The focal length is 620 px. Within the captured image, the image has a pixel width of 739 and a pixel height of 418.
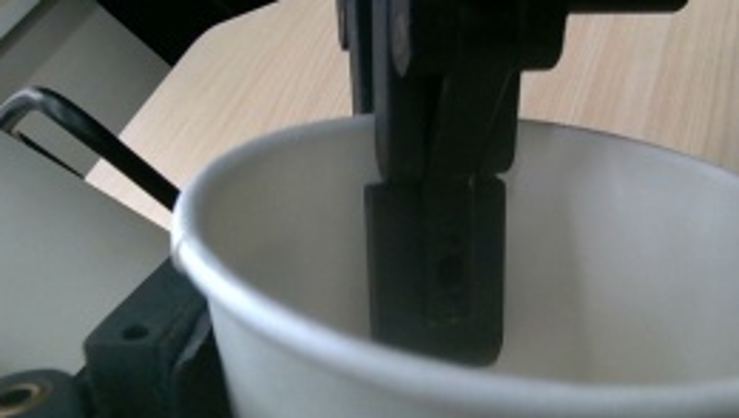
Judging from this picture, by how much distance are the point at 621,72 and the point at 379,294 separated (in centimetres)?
19.9

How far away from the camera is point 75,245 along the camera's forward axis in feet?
0.54

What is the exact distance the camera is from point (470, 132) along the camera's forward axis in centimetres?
9.5

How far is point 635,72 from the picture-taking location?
0.795ft

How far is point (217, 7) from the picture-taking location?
1.51 metres

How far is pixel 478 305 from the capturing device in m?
0.09

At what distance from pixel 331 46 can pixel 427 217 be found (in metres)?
0.36

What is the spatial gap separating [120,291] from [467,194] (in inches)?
4.54

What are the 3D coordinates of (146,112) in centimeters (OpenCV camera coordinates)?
(-19.8, -8.7, 57.6)

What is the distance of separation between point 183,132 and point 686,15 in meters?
0.37

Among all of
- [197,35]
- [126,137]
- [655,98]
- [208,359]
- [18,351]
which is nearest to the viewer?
[208,359]

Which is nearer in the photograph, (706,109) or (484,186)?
(484,186)

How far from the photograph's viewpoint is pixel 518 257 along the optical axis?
0.10m

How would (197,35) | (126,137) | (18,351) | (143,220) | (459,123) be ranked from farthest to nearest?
1. (197,35)
2. (126,137)
3. (143,220)
4. (18,351)
5. (459,123)

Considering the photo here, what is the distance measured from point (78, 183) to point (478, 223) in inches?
5.17

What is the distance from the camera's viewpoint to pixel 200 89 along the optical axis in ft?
1.75

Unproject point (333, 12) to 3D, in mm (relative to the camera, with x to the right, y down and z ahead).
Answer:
(-25, -148, 470)

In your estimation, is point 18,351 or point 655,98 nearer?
point 18,351

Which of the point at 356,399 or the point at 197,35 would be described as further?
the point at 197,35

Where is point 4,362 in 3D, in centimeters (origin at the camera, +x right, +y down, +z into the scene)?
(-9.1, 3.8, 16.3)

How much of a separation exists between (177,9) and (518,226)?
1.50 metres

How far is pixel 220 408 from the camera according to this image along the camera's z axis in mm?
76

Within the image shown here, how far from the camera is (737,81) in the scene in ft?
0.68
